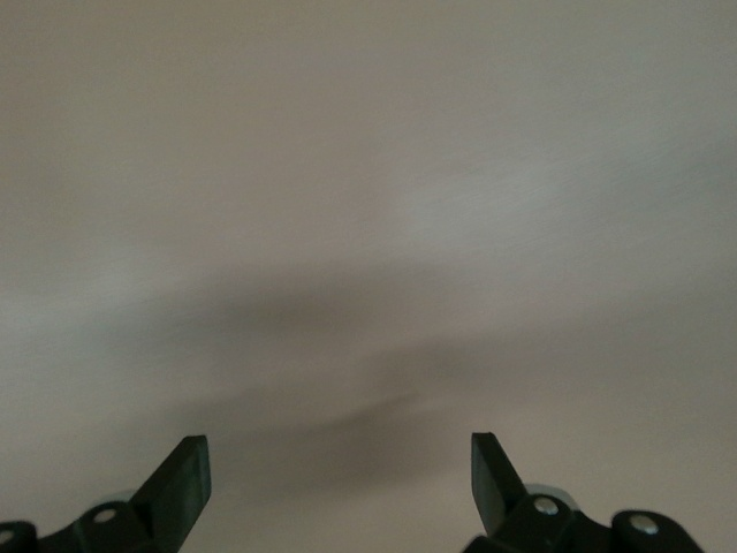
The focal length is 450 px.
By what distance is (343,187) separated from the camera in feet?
0.732

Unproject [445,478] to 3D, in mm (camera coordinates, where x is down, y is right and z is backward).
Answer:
(102, 38, -226)

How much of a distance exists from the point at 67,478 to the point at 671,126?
0.359 meters

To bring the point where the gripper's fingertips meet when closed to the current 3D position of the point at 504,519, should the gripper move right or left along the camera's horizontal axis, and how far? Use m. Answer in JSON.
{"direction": "right", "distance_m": 0.043}

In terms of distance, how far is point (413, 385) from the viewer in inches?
8.86

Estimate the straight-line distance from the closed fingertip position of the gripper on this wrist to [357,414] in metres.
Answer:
0.064

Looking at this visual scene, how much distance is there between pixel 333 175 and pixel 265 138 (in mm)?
39

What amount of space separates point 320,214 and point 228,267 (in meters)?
0.055

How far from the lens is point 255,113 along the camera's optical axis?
224mm

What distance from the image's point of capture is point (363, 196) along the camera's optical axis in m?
0.223

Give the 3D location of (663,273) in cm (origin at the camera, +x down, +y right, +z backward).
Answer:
(-0.2, 14.3, -21.6)

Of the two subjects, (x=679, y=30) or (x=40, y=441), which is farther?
(x=40, y=441)

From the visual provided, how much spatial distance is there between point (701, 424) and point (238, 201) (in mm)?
256

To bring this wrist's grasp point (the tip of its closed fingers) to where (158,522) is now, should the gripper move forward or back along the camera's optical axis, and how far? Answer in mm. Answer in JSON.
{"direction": "back", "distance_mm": 50}

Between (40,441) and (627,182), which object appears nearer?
(627,182)

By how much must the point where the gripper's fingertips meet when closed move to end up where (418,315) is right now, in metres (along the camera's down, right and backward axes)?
(-0.041, 0.035, -0.060)

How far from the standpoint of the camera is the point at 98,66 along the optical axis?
22.8cm

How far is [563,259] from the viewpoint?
0.717 feet

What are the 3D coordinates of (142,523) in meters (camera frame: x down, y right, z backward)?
(0.058, -0.054, -0.105)

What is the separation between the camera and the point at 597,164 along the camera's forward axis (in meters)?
0.216

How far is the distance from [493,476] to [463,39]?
0.197 metres

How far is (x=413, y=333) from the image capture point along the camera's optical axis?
0.735 ft

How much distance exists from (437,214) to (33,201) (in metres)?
0.211

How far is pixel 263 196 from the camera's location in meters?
0.226
